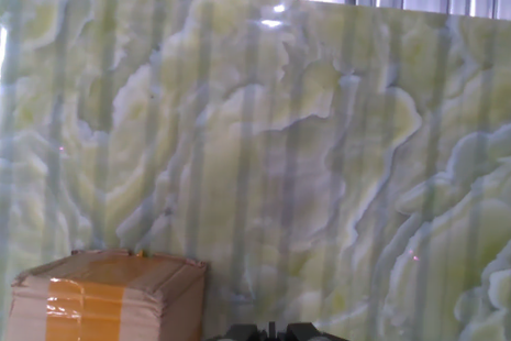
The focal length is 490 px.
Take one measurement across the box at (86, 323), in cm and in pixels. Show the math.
Actual size ≈ 13.9 cm
Endpoints: (8, 323), (200, 323)
Size in the image = 200 - 8 = 192 px
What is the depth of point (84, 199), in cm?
41.3
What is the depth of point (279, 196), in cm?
41.5
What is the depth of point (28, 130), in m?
0.410
